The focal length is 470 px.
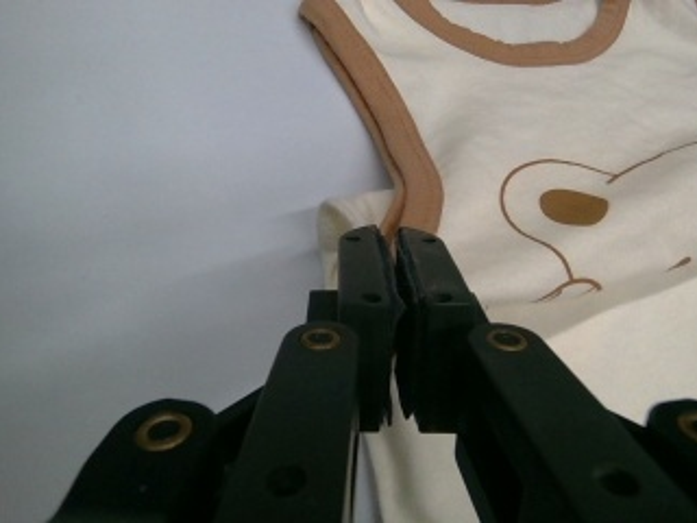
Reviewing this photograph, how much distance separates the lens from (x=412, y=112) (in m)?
0.177

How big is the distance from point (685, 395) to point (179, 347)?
0.524 ft

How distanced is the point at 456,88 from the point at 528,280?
0.089 meters

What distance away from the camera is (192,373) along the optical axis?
0.128 m

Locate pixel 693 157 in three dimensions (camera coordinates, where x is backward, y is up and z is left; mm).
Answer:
(-179, 40, -133)

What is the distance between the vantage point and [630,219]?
162 millimetres

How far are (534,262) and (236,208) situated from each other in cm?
9.3

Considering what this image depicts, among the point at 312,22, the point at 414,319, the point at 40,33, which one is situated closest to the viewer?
the point at 414,319

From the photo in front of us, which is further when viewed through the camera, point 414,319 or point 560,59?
point 560,59

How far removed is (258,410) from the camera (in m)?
0.059

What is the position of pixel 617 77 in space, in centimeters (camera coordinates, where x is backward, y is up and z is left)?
(-21.0, 8.3, -12.1)

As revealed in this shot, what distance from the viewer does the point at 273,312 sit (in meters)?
0.139

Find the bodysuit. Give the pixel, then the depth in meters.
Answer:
[591, 140], 0.189 meters

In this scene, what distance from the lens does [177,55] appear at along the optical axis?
0.537ft

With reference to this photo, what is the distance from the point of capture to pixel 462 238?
147mm

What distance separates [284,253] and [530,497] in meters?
0.104

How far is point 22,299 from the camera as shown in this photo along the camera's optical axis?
125 millimetres

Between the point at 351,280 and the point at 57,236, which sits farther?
the point at 57,236
